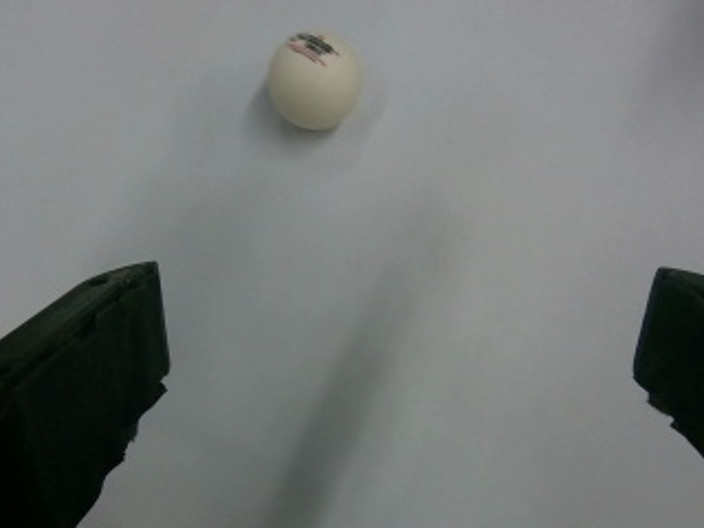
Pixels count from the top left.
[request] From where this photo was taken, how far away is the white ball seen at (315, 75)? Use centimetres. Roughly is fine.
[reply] approximately 19 cm
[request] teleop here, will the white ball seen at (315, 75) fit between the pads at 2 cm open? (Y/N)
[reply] N
